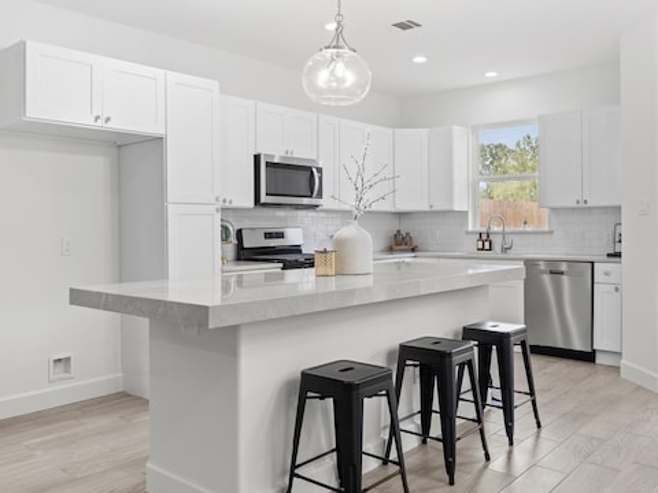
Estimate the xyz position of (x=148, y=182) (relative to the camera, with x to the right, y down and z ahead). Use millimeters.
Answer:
(-1276, -452, 4182)

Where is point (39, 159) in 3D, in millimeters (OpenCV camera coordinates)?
(-1949, -586, 3973)

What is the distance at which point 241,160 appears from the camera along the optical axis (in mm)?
4853

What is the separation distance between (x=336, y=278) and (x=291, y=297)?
2.17 feet

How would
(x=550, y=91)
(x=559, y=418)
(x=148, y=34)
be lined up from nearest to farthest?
(x=559, y=418) < (x=148, y=34) < (x=550, y=91)

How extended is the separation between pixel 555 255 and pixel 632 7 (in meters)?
2.41

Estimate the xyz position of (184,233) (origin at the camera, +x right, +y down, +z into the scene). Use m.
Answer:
(-1.01, -0.09, 4.14)

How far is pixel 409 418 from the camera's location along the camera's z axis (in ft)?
10.5

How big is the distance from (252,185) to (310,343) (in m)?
2.57

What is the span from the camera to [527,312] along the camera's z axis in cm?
550

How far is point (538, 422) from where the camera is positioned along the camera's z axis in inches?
137

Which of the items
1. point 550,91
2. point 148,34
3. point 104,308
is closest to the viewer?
point 104,308

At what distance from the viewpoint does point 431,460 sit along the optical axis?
3.00 meters

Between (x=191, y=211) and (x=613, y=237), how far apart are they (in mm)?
3916

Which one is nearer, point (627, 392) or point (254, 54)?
point (627, 392)

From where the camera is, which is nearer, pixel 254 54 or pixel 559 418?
pixel 559 418

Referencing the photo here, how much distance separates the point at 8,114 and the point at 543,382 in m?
4.13

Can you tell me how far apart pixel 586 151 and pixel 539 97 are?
0.89 meters

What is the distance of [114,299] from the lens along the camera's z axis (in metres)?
2.26

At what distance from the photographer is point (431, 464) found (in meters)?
2.95

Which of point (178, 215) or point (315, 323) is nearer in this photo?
point (315, 323)

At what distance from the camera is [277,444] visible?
8.06ft

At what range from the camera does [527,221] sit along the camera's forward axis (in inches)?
244
